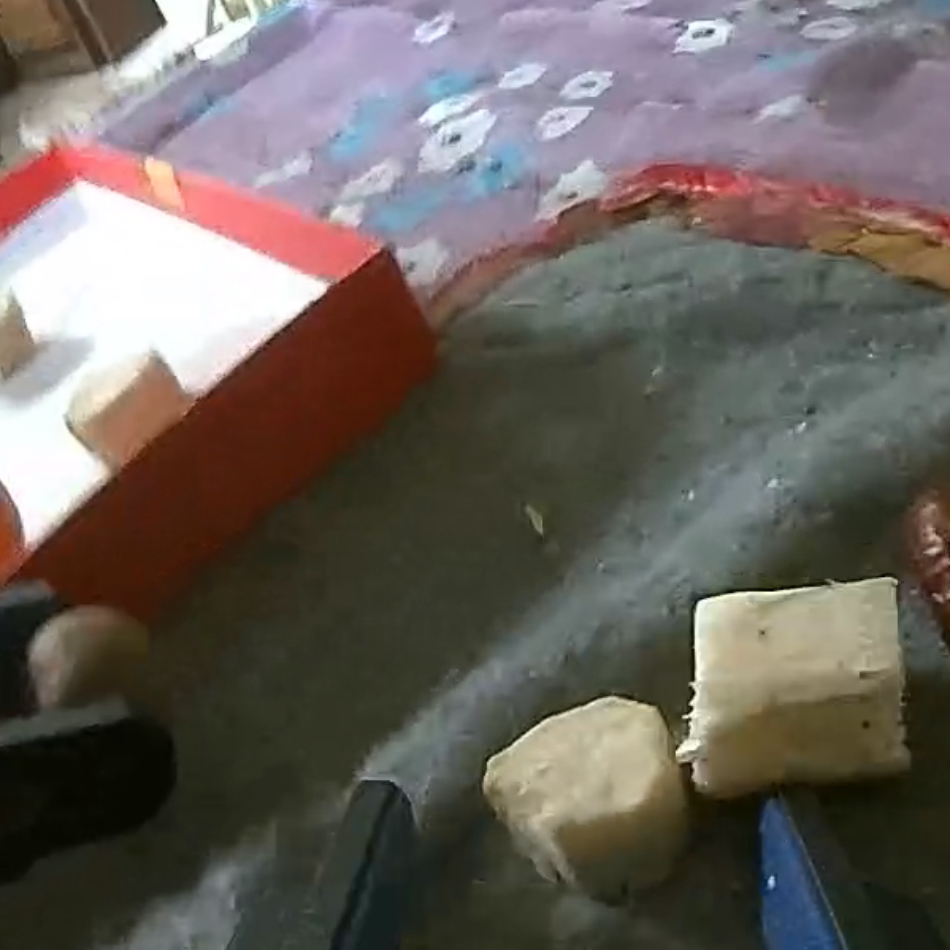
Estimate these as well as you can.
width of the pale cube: 24 mm.
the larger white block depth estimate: 114 mm.
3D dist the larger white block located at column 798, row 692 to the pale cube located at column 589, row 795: 30 mm.
